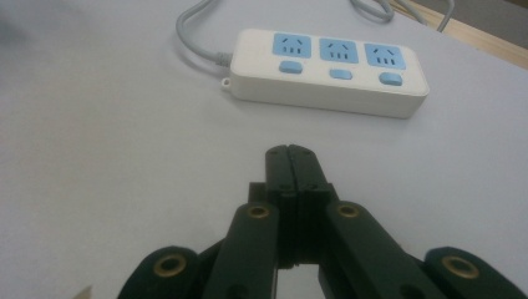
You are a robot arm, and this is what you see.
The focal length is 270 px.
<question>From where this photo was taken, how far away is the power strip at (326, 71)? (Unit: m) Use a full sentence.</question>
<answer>The power strip at (326, 71) sits 0.226 metres from the camera.</answer>
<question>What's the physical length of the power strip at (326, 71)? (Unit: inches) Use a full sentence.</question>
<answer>At its longest, the power strip at (326, 71) measures roughly 6.5 inches.</answer>
